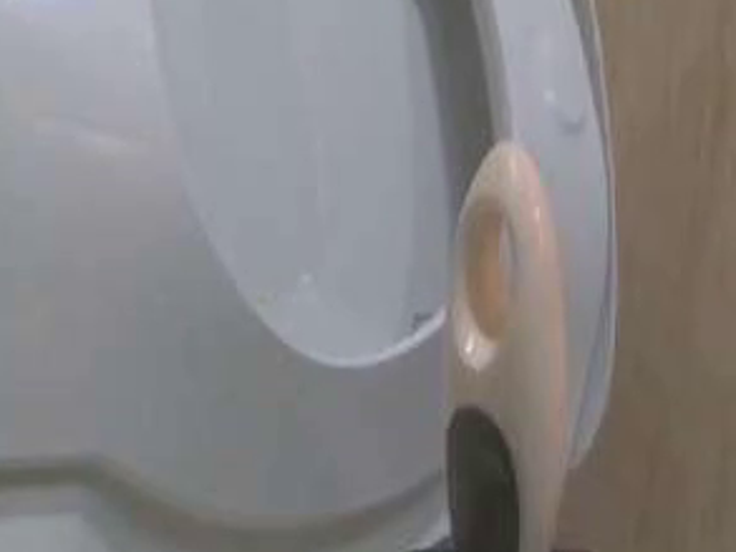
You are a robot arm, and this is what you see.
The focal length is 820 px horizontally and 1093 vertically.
From the lens, point 676,475 is about 768 millimetres away.
The scene depth at point 162,291 is 340 millimetres.
Checking point 626,99 against point 402,207, the one with less depth is point 402,207.
From the viewpoint of this photo, point 155,36 is 337 millimetres away.
Straight-line distance, point 402,207 to point 162,291: 186 millimetres.
From the viewpoint of this photo, point 394,447 is 423 millimetres away.
Point 361,260 is at a depth of 476 millimetres.
